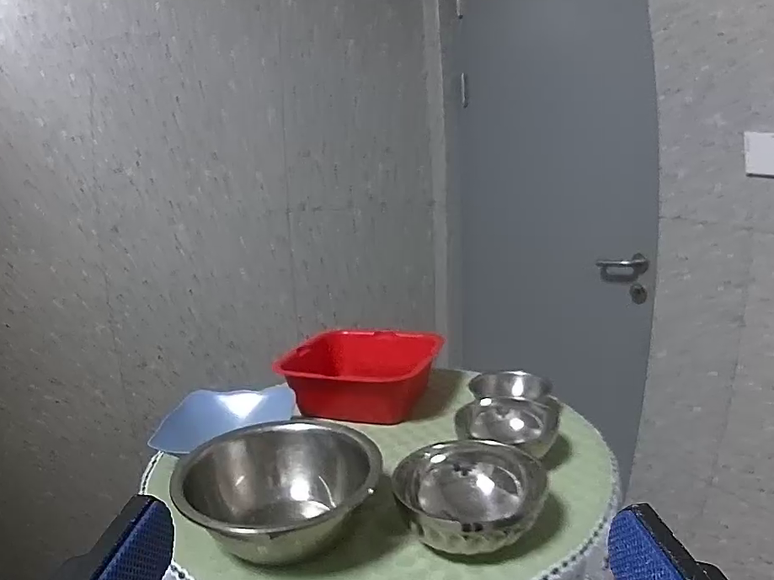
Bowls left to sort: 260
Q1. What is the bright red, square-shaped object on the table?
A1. A plastic basin

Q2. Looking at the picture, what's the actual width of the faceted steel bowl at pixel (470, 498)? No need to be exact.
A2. 0.16 metres

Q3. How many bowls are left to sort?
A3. 260 bowls

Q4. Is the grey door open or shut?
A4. The grey door is shut.

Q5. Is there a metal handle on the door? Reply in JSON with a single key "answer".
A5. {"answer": "yes"}

